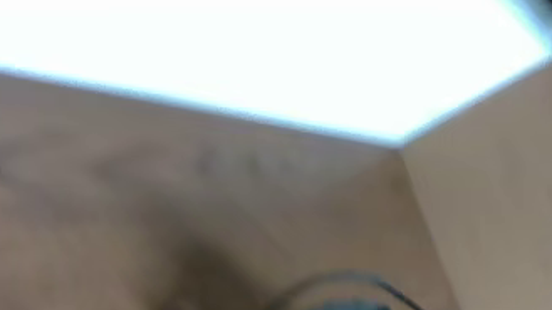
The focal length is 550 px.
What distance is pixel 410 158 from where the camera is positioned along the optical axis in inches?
43.26

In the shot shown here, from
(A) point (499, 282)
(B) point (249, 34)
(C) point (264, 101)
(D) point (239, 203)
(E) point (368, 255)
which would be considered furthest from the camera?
(A) point (499, 282)

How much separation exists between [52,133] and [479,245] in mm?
767

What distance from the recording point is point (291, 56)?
2.318 feet

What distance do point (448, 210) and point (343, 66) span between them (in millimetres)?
429

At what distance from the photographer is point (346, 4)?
64.6 centimetres

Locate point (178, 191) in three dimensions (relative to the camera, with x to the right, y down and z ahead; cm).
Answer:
(-10.9, 4.2, 63.5)

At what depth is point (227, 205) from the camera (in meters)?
0.68

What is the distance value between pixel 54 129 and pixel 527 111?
30.75 inches

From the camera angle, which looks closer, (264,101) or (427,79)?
(264,101)

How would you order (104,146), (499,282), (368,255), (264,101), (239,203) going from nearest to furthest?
(104,146), (239,203), (264,101), (368,255), (499,282)

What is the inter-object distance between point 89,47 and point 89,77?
51 millimetres

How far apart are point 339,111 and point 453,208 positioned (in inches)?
12.89

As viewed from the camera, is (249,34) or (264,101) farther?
(264,101)

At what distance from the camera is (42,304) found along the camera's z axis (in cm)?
46.8

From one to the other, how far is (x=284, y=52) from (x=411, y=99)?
0.34m

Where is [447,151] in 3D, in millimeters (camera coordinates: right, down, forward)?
(337, -7, 1046)

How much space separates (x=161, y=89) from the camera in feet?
2.23

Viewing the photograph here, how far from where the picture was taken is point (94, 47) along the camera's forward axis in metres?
0.57

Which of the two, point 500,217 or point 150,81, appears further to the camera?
point 500,217

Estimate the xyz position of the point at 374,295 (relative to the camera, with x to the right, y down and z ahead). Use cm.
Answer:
(15.4, 21.8, 82.7)

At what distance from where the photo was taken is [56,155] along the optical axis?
54.3 cm

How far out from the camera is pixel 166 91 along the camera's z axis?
68.6 centimetres
